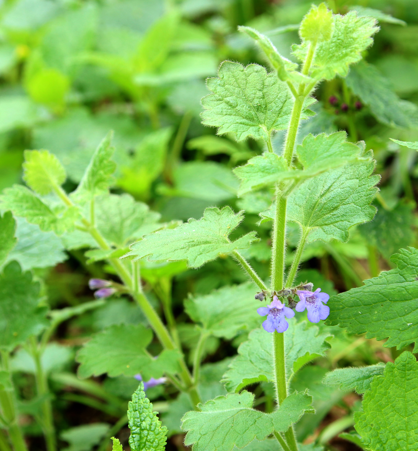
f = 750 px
the pair of purple flowers range from camera (inches) ... 10.3
the serrated leaf seen at <194, 239> depth (from camera) (inches) ... 10.8
range to the hairy stem seen at <249, 270> (inches) ... 11.2
the purple flower seen at <276, 315> depth estimate (inches) ... 10.3
the point at <270, 119> camera range (inches) ... 11.1
the point at <396, 317> depth value (inches) ... 10.9
